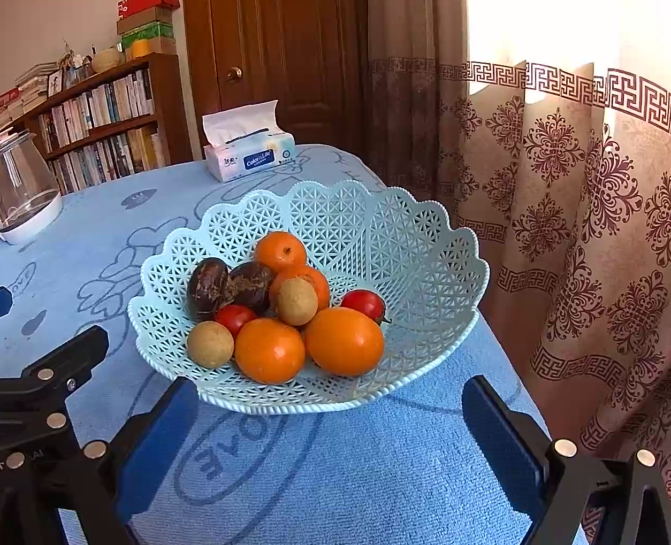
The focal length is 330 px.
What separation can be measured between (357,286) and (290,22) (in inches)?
54.44

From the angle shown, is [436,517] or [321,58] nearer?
[436,517]

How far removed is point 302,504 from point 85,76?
1.678m

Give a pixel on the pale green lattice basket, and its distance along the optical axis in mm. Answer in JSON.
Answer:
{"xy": [411, 259], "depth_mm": 240}

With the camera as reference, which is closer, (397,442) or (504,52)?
(397,442)

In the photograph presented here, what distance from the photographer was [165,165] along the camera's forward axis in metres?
1.200

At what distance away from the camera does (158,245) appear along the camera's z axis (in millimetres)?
314

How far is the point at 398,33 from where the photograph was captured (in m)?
0.822

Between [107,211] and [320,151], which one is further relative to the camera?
[320,151]

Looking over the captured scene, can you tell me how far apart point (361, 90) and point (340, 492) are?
146.5 centimetres

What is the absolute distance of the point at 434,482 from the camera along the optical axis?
122mm

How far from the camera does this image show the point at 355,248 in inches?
10.61

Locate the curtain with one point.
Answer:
[625, 232]

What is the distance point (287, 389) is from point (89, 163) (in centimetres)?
163.3

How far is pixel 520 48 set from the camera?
51.4 centimetres

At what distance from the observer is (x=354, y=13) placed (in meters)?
1.082

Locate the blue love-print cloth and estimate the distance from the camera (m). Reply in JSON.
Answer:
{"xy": [331, 499], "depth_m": 0.120}

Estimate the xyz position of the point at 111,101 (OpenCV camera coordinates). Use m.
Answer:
(-0.964, -0.759, 1.041)

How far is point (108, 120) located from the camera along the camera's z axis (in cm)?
108.4

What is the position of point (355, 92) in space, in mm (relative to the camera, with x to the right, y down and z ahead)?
(88, -785, 1283)
